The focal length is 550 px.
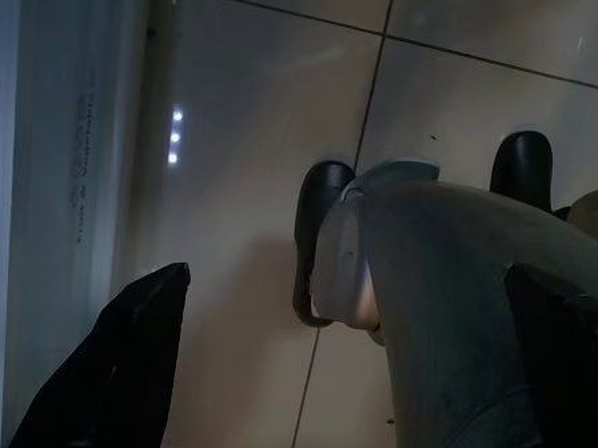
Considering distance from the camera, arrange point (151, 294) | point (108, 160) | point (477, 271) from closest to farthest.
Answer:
point (151, 294) → point (477, 271) → point (108, 160)

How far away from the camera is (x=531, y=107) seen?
1.975ft

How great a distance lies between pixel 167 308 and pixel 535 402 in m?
0.07

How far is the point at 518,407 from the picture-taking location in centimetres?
10.4

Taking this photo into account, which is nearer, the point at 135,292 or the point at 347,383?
the point at 135,292

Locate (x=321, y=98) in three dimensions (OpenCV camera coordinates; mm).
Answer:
(25, -136, 589)

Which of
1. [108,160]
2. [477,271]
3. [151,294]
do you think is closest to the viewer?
[151,294]

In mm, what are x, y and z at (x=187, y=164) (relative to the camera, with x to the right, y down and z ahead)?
(-119, -64, 594)

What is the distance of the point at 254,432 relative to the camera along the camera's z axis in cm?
65.7

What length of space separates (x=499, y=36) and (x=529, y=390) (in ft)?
1.88

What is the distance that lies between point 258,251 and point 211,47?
0.739 ft

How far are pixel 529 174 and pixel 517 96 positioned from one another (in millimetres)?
87

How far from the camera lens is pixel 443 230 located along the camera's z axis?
185 mm

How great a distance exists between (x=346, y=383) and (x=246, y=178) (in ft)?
0.90

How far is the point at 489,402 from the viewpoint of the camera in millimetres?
110

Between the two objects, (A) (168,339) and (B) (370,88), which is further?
(B) (370,88)

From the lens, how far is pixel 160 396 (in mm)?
94

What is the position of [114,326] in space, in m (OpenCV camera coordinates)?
(-0.029, 0.016, 0.087)

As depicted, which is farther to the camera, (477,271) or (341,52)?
(341,52)

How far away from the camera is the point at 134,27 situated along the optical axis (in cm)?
48.8

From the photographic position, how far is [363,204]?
1.008 ft

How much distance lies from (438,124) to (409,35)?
0.10m

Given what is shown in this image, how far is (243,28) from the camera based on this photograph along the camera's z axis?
568mm
